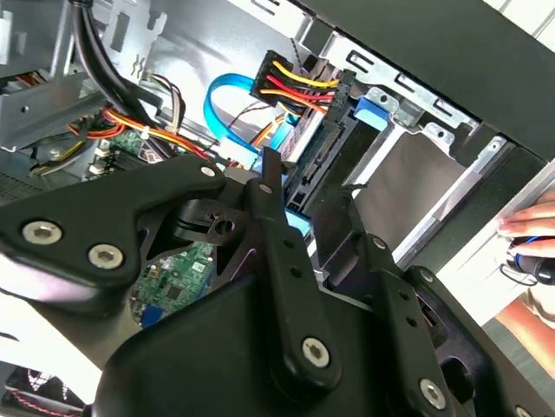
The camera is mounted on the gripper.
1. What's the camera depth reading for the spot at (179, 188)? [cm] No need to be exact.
10
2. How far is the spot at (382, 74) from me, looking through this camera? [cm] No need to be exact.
15
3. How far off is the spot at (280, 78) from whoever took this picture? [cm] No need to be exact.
16
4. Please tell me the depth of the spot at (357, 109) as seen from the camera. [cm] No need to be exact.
17
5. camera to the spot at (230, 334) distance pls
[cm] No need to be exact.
7
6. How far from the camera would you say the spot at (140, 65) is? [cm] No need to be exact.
26
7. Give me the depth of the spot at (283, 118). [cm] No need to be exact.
26
